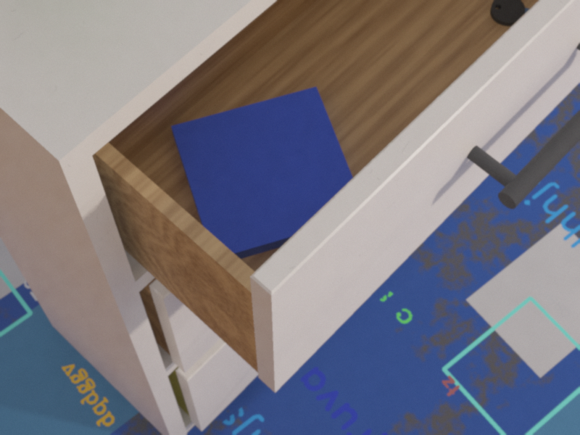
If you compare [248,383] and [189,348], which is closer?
[189,348]

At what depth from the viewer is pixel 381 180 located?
432mm

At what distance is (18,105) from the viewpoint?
42.8 cm

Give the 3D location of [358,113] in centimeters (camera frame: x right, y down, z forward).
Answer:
(4.0, -6.1, 60.4)

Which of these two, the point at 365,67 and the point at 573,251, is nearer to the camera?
the point at 365,67

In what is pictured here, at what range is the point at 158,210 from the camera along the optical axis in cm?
45.5

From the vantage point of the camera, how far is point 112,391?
2.826 ft

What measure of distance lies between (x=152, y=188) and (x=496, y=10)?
281 mm

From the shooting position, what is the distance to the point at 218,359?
73.4cm

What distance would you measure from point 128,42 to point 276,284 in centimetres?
12.5

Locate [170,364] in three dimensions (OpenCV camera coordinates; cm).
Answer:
(-8.1, 10.0, 69.7)

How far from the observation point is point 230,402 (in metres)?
0.841

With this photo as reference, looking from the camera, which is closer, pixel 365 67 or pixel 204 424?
pixel 365 67

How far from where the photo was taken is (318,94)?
0.598 metres

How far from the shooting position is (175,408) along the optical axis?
772 millimetres

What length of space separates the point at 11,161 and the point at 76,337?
346 millimetres

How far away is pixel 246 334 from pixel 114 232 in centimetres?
8.1

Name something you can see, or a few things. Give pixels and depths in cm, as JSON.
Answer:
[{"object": "tile", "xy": [262, 169], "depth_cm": 57.5}]
